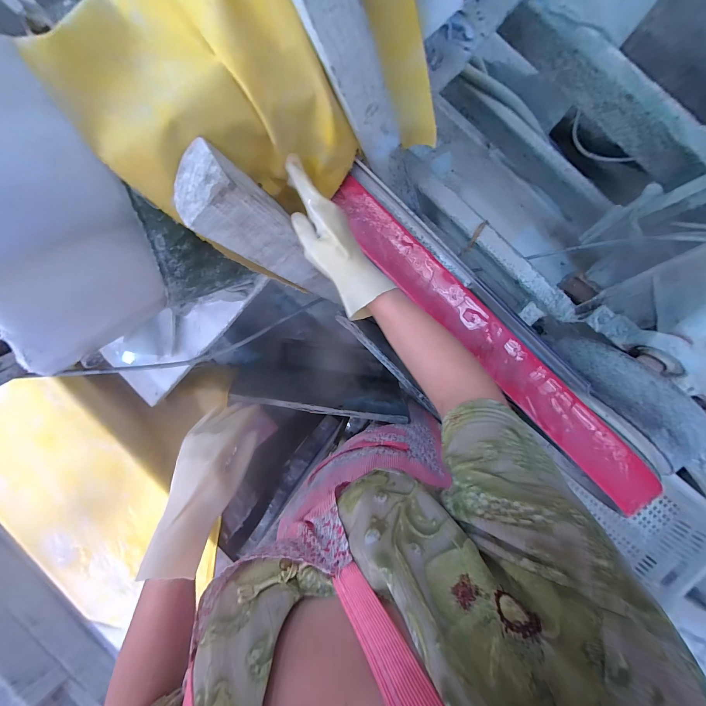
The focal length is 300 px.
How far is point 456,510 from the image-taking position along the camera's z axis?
221 mm

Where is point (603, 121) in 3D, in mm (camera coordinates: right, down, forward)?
(595, -549, 707)

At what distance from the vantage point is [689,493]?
0.878 metres

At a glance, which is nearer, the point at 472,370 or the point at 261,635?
the point at 261,635

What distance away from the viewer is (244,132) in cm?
32.3

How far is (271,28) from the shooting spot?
27.4 centimetres

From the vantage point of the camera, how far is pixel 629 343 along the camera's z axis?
56.3 centimetres

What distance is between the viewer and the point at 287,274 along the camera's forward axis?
0.454 m

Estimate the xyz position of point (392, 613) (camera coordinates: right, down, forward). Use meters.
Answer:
(0.024, 0.155, 0.177)

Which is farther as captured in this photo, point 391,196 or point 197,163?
point 391,196

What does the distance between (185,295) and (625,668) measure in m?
0.470

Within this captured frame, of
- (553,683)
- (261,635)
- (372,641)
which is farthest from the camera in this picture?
(261,635)

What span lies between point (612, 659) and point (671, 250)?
2.647 feet

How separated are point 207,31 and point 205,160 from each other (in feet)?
0.351

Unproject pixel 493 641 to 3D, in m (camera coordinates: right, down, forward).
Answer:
(0.071, 0.146, 0.150)

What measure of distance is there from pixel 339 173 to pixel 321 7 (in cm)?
16.3

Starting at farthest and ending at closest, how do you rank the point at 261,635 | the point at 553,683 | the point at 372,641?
the point at 261,635
the point at 372,641
the point at 553,683

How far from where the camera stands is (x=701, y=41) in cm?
67.1

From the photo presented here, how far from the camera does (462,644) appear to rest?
155mm

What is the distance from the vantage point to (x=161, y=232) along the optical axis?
1.050 ft

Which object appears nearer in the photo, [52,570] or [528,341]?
[528,341]

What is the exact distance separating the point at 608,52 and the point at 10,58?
3.165ft

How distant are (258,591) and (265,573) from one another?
0.62 inches
